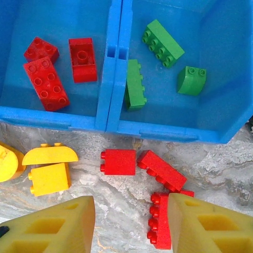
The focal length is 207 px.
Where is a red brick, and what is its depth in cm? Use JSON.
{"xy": [118, 162], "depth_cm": 25.5}
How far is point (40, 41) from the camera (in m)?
0.264
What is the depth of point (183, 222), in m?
0.069
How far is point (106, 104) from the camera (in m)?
0.202
